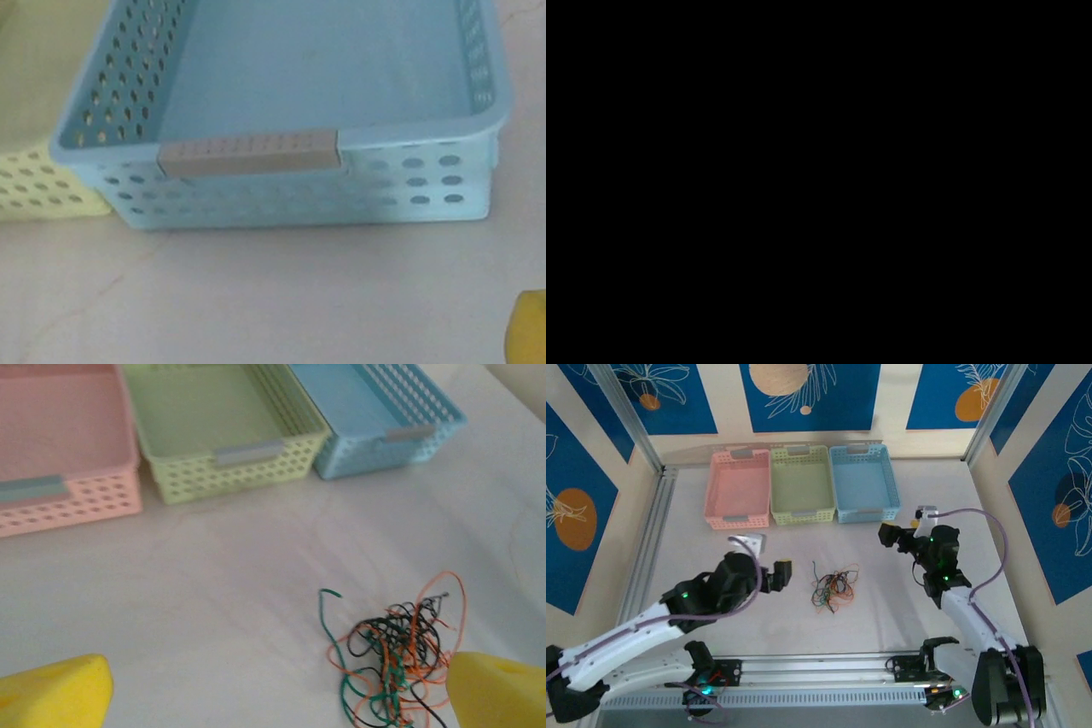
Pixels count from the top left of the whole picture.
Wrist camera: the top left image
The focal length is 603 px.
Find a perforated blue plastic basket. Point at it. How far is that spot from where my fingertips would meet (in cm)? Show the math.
Where the fingertips would meet: pixel (209, 315), depth ≈ 9.4 cm
Perforated blue plastic basket: pixel (280, 155), depth ≈ 24.5 cm
Ahead = object depth - fingertip depth = 24.5 - 9.4 = 15.1 cm
Right of the fingertips ≈ 3.1 cm
Down from the fingertips ≈ -1.2 cm
Distance = sqrt(ahead^2 + right^2 + down^2) = sqrt(15.1^2 + 3.1^2 + (-1.2)^2) = 15.5 cm
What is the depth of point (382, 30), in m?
0.39
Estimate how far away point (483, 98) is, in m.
0.26
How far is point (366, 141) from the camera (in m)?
0.23
